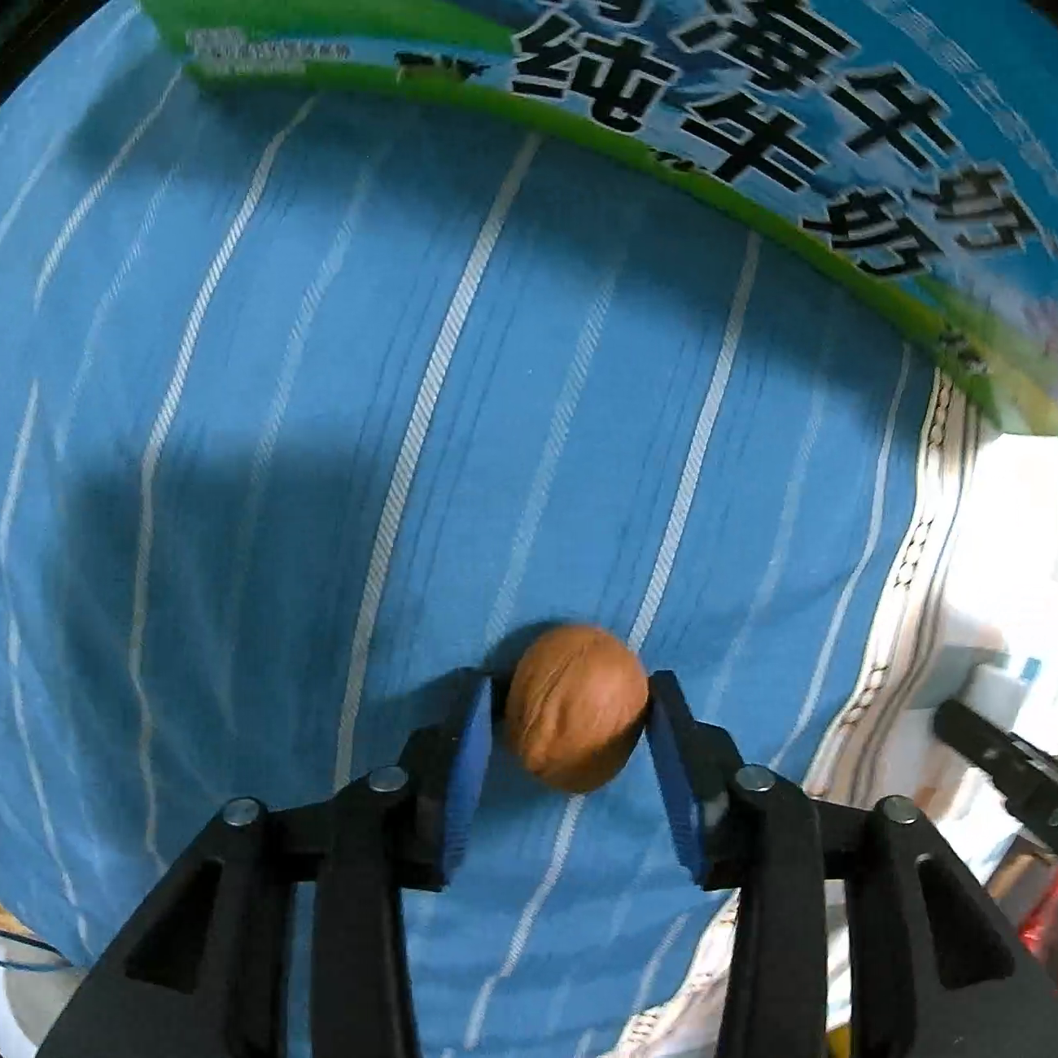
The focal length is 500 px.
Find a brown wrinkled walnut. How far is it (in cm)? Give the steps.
Pixel: (578, 696)
Edges: (508, 693), (640, 723)
Size in pixels = √((640 - 508)² + (723 - 693)²) = 135 px
True size ≈ 3.1 cm
Distance = focal length × true size / size in pixels = 500 × 3.1 / 135 = 11.5 cm
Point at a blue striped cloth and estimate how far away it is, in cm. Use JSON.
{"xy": [316, 398], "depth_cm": 9.7}
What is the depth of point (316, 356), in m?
0.095
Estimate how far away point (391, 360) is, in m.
0.099
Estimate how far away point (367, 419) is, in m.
0.101
